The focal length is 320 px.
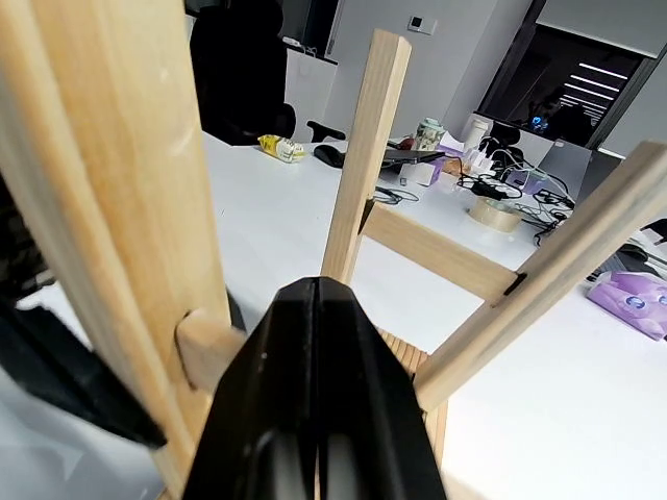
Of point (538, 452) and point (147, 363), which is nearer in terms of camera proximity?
point (147, 363)

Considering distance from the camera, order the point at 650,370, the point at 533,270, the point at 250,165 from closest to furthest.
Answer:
1. the point at 533,270
2. the point at 650,370
3. the point at 250,165

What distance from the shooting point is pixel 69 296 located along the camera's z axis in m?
0.080

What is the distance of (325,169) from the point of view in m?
0.780

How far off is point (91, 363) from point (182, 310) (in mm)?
31

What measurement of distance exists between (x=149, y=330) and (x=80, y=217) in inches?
1.40

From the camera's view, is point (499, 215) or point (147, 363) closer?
point (147, 363)

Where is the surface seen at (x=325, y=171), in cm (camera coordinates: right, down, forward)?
(0.3, -23.5, 76.4)

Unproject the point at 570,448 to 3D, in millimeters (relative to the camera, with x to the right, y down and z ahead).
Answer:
(221, 161, 282)

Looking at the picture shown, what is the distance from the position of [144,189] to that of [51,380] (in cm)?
6.8

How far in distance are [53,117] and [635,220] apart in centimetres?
22.6

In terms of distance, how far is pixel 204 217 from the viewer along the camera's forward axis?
0.090 metres

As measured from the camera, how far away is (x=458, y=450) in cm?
25.1

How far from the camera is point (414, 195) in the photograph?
818 mm

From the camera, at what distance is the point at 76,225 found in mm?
62

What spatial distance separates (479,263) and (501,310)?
3.2cm

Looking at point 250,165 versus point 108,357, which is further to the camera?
point 250,165

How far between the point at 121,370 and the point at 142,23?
3.36 inches

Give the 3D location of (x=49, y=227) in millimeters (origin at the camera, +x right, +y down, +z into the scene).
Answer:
(-56, -8, 65)

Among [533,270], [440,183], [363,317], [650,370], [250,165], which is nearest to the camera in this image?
[363,317]

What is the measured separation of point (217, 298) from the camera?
0.107 meters

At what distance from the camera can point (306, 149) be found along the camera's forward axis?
2.852ft

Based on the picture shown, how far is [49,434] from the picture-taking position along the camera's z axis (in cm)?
18.2
